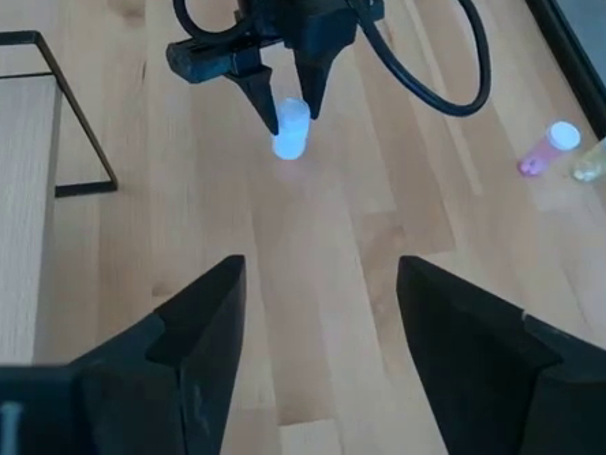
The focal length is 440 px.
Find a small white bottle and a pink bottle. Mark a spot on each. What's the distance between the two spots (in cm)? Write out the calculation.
Small white bottle: at (295, 114), depth: about 39.6 cm
Pink bottle: at (563, 138), depth: about 39.8 cm
Difference across the image: about 24.7 cm
Depth difference = 39.8 - 39.6 = 0.2 cm
Total distance = sqrt(difference across the image^2 + depth difference^2) = sqrt(24.7^2 + 0.2^2) = 24.7 cm
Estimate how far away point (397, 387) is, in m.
0.356
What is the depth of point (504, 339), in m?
0.065
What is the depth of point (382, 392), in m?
0.353
